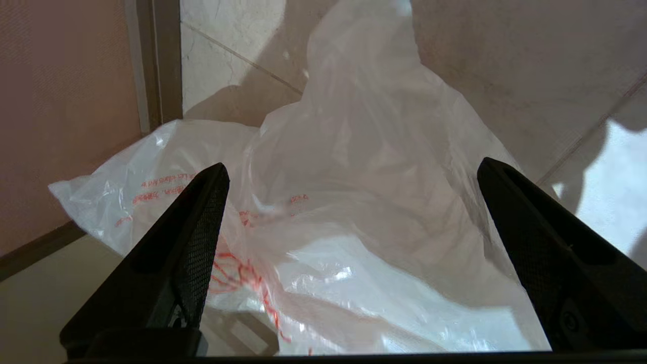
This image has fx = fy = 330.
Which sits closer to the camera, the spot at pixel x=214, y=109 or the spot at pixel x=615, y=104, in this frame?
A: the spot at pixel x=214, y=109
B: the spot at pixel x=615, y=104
B
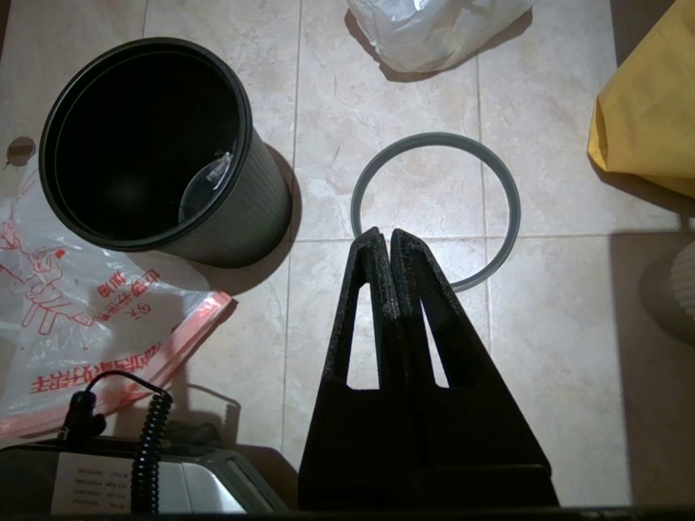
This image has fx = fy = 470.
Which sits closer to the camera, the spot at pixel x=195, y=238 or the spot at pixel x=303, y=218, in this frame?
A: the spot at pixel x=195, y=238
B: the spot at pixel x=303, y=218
A
